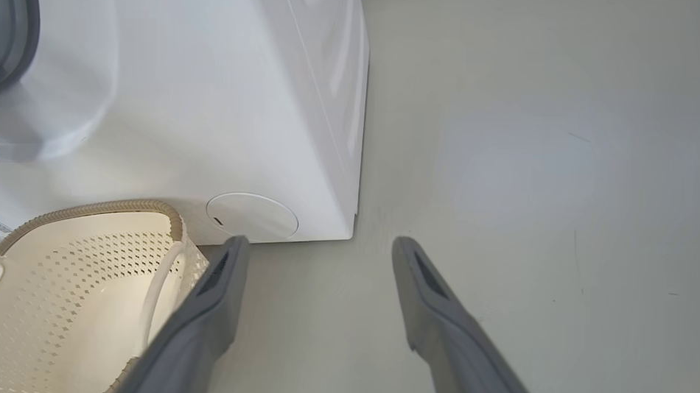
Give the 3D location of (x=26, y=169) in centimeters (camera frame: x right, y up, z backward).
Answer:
(-35.4, 2.9, -35.0)

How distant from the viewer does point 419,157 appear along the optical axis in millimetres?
503

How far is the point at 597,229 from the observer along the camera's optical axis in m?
0.398

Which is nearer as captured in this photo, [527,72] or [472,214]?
[472,214]

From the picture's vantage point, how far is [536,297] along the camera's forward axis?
372 mm

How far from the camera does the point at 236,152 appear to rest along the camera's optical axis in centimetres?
30.9

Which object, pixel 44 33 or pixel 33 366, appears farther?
pixel 33 366

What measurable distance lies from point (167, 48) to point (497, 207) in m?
0.377

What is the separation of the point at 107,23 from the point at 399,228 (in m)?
0.354

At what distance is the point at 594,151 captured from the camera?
0.450m

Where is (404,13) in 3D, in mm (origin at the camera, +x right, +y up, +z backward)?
(107, 363, -716)

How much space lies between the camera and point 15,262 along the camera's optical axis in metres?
0.407

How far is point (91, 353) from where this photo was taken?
0.444 metres

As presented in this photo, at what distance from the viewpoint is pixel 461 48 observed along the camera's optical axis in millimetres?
613

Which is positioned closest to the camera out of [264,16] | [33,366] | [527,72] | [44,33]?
[264,16]

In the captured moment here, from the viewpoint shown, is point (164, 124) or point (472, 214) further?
point (472, 214)

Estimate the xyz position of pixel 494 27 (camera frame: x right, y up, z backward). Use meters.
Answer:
(0.242, 0.286, -0.625)

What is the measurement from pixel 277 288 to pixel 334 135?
204mm

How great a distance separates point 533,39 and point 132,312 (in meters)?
0.725

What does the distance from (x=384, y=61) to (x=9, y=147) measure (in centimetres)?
55.5

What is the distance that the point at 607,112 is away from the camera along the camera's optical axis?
0.477m

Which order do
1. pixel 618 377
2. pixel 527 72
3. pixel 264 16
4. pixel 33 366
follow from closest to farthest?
pixel 264 16 < pixel 618 377 < pixel 33 366 < pixel 527 72

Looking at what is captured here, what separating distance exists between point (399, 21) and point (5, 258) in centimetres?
74.1
